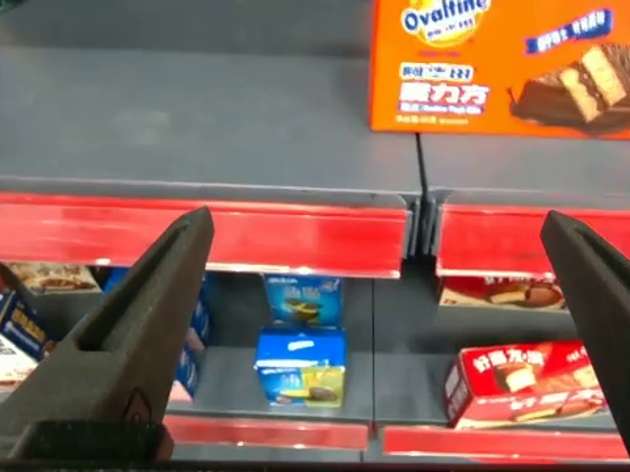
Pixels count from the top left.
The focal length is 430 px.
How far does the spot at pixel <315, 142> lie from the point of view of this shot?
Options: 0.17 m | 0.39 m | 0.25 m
0.25 m
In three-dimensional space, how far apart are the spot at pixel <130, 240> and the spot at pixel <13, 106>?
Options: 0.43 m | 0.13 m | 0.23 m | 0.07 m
0.13 m
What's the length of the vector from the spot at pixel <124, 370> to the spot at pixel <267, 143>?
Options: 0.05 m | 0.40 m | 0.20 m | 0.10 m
0.20 m
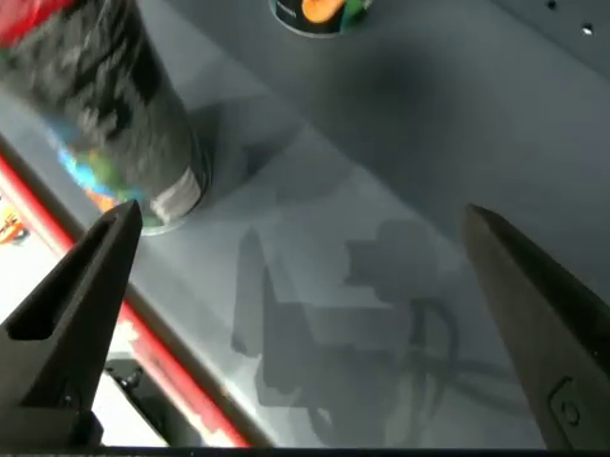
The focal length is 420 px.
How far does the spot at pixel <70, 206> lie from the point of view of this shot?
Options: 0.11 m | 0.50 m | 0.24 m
0.24 m
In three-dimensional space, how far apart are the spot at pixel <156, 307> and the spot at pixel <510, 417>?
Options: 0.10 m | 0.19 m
0.19 m
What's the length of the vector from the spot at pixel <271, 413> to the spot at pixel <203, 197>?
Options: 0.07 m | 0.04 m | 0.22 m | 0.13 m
0.13 m
